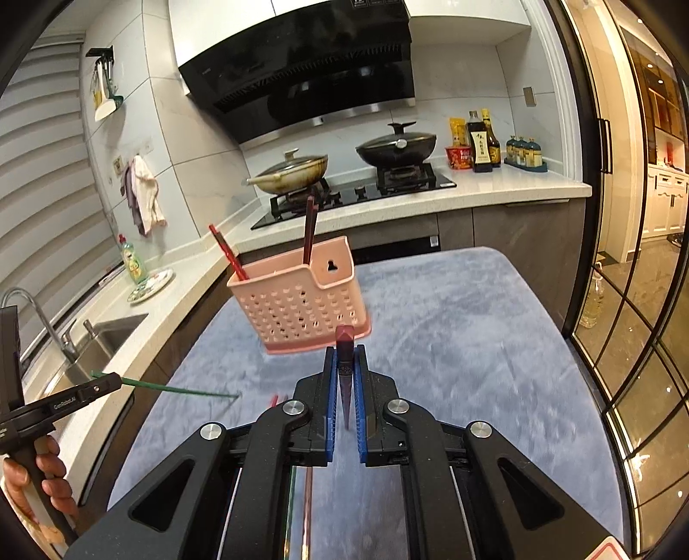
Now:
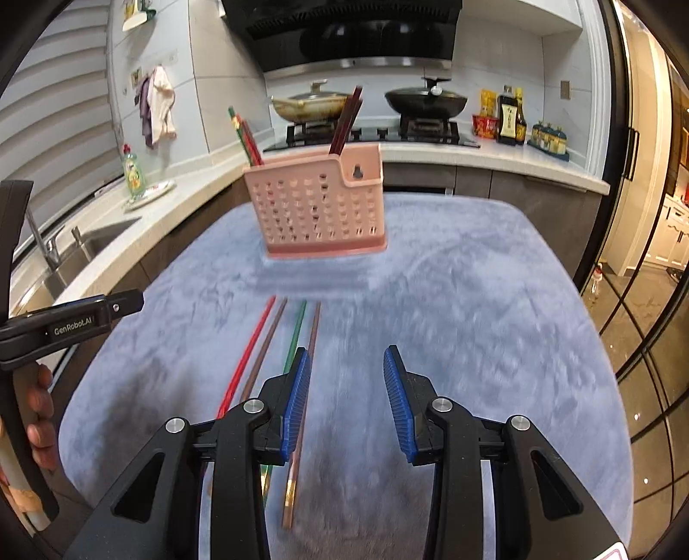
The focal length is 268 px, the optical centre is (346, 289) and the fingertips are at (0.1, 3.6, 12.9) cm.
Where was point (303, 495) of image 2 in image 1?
[315, 554]
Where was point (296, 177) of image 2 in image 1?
[275, 288]
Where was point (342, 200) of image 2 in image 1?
[321, 302]
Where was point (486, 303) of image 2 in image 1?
[464, 375]
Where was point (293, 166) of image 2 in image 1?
[270, 278]
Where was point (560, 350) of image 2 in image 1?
[538, 407]
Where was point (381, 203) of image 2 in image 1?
[357, 294]
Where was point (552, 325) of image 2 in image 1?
[531, 382]
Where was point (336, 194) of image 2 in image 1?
[313, 297]
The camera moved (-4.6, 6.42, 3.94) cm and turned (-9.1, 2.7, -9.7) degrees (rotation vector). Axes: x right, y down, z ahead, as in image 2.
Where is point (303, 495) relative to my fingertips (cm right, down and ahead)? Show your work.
Match in image 1: (315, 554)
Lens distortion: too large to triangulate
Depth ≈ 15.2 cm
Right of the camera ≈ -3.1 cm
Down from the camera ≈ 15.2 cm
Offset = (right, down, depth) − fingertips = (-3.1, 15.2, 15.2) − (0.1, 3.6, 12.9) = (-3.2, 11.6, 2.3) cm
Would closing now pinch that exact spot? no
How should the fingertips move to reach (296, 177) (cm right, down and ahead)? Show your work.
Match in image 1: (275, 288)
Lens distortion: too large to triangulate
Depth ≈ 31.2 cm
Right of the camera ≈ -6.3 cm
Down from the camera ≈ -14.1 cm
Offset = (right, down, depth) − fingertips = (-6.3, -14.1, 31.2) − (0.1, 3.6, 12.9) = (-6.4, -17.7, 18.3) cm
Would closing now pinch that exact spot? no
